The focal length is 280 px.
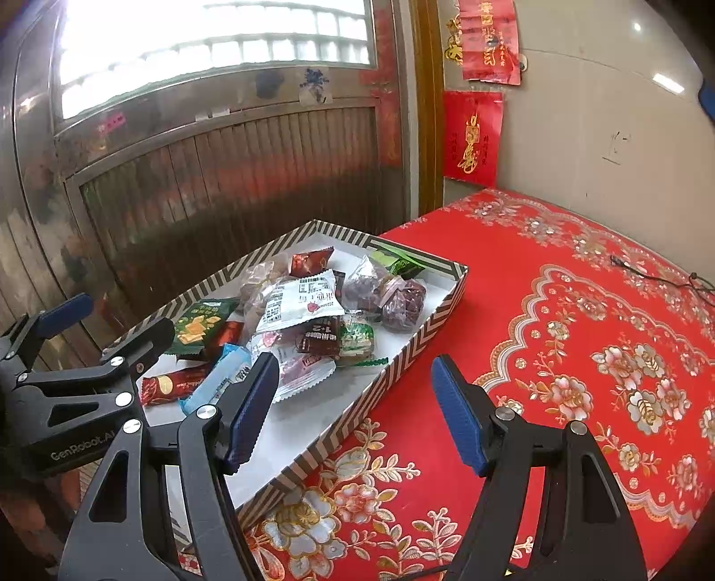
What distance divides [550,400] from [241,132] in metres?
0.529

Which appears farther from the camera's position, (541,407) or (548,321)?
(548,321)

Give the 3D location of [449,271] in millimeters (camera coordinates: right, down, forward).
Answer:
(98, -22, 270)

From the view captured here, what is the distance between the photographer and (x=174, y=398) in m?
0.188

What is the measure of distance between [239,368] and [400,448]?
5.18 inches

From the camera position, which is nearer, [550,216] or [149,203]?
[149,203]

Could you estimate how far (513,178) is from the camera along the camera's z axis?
0.567 m

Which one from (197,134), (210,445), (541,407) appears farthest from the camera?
(197,134)

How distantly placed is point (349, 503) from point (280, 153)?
50.2 centimetres

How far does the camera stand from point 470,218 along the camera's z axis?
0.440 m

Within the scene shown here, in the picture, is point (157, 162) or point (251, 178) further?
point (251, 178)

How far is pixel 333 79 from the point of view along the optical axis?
16.38 inches

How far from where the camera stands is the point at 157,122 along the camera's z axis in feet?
0.855

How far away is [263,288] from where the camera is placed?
9.92 inches

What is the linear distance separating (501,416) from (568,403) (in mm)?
165

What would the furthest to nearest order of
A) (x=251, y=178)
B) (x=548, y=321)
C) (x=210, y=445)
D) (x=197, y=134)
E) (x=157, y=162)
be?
(x=251, y=178)
(x=197, y=134)
(x=157, y=162)
(x=548, y=321)
(x=210, y=445)

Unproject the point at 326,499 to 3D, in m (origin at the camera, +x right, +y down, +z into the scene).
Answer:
(-0.017, 0.129, 0.136)

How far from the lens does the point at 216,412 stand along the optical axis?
0.238 feet

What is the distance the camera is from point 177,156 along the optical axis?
1.030ft

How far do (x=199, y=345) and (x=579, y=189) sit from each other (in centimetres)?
75.1

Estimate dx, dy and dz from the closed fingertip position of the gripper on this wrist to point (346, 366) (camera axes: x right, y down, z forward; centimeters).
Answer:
(-0.7, 2.3, 8.8)

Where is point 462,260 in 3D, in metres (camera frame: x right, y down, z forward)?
(0.140, -0.041, 0.334)

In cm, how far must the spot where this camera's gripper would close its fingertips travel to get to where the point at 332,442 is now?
6.4

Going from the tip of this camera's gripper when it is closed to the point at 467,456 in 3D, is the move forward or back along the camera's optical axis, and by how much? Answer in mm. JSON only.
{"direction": "back", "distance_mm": 60}

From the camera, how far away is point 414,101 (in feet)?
1.819

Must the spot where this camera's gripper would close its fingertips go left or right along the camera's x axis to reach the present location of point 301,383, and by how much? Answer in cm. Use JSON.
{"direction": "left", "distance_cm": 3.5}

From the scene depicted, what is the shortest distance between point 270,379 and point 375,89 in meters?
0.632
